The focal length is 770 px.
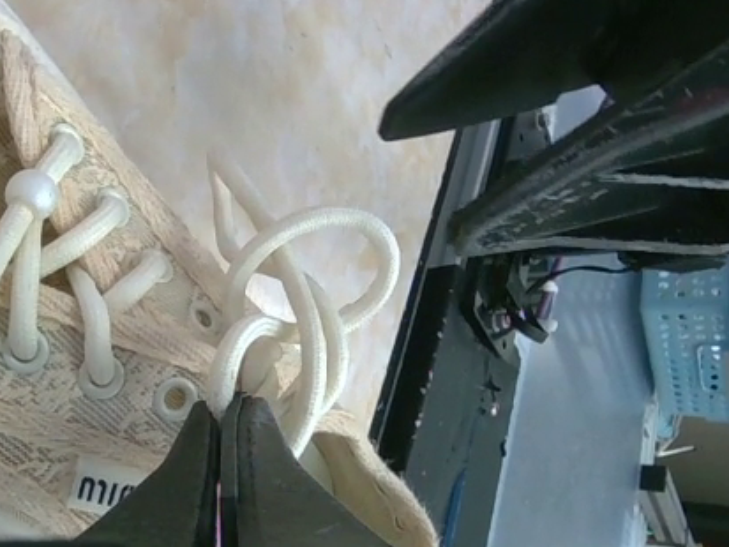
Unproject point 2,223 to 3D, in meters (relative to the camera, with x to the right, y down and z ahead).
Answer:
(-0.066, -0.009, 0.131)

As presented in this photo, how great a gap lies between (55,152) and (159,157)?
10.4cm

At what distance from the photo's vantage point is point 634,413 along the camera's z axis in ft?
2.870

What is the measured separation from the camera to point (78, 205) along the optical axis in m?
0.149

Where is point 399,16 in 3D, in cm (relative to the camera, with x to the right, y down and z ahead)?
(1.7, -13.4, 41.6)

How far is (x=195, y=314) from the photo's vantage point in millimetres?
168

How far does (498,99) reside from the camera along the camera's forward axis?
0.754ft

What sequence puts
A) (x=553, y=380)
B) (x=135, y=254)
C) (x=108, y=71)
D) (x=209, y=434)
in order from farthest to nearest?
(x=553, y=380) > (x=108, y=71) > (x=135, y=254) > (x=209, y=434)

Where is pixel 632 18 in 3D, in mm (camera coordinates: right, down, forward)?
(72, -70, 229)

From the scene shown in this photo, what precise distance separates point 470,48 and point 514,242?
0.052 m

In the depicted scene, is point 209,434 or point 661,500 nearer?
point 209,434

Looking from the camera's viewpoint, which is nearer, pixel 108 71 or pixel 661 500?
pixel 108 71

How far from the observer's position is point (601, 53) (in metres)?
0.236

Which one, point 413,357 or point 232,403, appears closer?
point 232,403

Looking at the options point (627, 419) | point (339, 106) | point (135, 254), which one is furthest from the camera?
point (627, 419)

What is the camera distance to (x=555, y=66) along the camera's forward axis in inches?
9.02

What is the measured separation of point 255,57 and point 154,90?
0.207 ft

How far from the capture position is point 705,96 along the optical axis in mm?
181

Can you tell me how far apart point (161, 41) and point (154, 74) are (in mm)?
12

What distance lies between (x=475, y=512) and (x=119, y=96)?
13.10 inches

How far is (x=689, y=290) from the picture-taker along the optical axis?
851mm

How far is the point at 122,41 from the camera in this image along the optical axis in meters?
0.234

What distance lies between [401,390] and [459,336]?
0.198 ft
